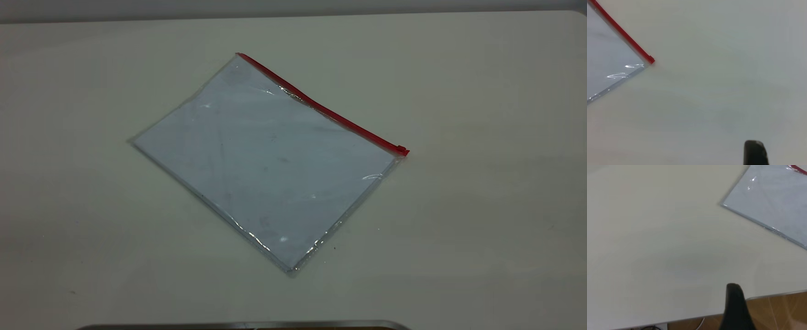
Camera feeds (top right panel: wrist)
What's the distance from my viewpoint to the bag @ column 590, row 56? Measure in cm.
55.8 centimetres

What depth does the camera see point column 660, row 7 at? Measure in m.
0.635 metres

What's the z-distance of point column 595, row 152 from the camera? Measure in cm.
46.5 centimetres

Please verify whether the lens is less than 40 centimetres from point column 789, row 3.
No

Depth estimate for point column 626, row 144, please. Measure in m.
0.473 metres

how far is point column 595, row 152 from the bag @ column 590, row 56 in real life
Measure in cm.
19.0 centimetres

